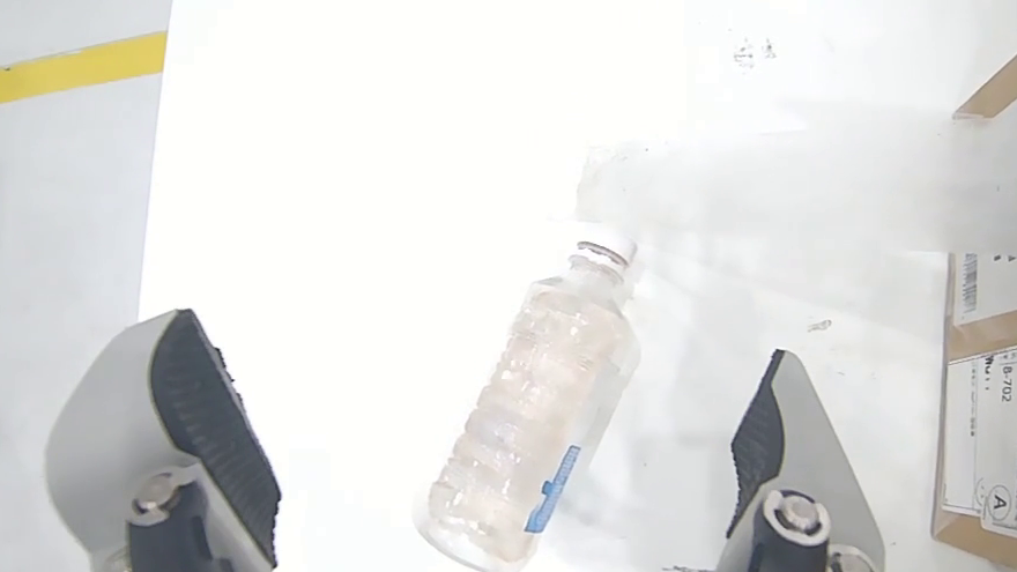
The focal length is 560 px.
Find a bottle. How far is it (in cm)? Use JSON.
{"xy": [539, 418], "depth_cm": 26.2}
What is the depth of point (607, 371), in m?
0.273
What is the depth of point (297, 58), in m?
0.383
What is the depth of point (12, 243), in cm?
115.2
